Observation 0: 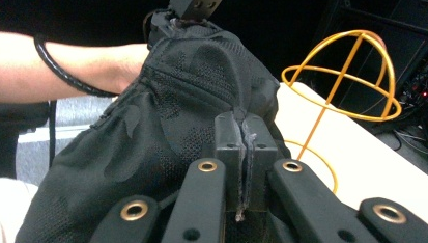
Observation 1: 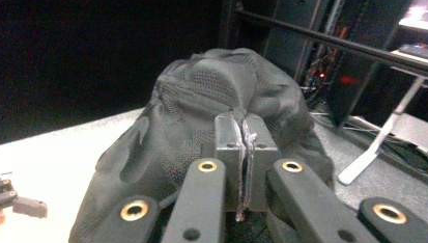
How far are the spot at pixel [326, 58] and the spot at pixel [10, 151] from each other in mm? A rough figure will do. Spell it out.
Two thousand one hundred twenty millimetres.
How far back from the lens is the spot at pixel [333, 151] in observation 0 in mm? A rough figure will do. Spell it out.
Four hundred ninety-five millimetres.
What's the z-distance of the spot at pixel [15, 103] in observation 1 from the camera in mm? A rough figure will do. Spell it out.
One thousand sixteen millimetres.
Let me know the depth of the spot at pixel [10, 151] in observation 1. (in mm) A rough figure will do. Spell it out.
One thousand forty-eight millimetres.
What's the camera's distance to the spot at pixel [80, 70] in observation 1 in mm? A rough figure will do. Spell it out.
One thousand one hundred five millimetres.
